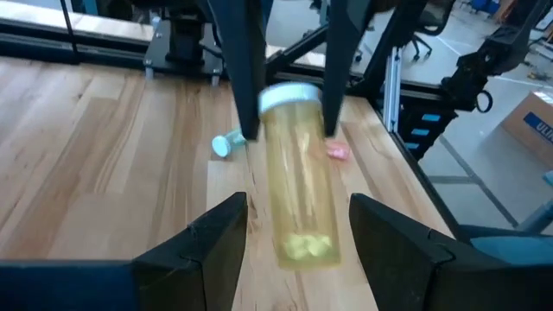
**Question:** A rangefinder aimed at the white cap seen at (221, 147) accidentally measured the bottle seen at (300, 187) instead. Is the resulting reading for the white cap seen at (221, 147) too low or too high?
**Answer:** too low

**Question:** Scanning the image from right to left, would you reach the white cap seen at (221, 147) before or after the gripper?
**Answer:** after

